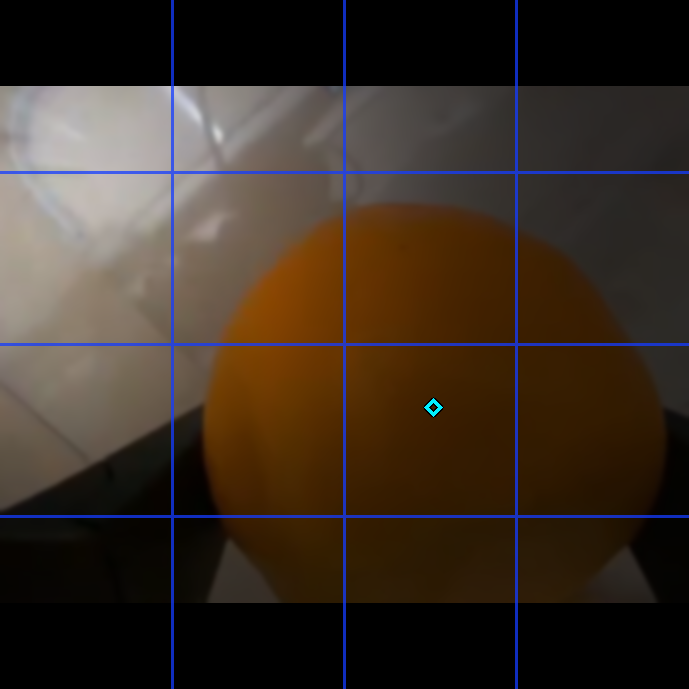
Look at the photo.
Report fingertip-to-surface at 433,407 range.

Approx. 4.4 cm.

